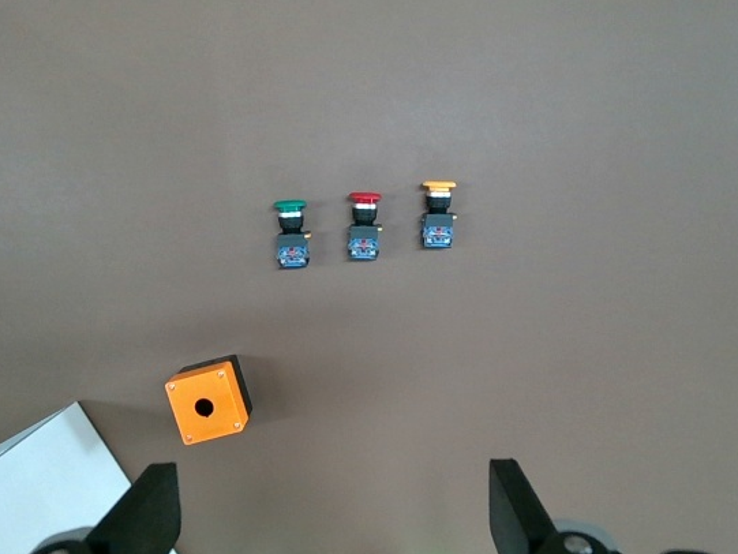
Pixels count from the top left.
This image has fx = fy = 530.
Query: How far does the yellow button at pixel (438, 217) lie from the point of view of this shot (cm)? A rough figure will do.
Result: The depth is 62 cm.
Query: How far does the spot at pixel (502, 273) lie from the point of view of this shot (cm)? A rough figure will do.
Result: The depth is 66 cm.
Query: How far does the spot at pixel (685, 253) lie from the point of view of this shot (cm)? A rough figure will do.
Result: The depth is 66 cm.
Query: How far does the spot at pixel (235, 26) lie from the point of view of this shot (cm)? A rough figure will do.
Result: The depth is 61 cm.
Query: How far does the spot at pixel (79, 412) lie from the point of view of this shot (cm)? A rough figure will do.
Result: The depth is 66 cm.
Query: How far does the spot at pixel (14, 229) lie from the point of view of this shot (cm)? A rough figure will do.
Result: The depth is 64 cm.
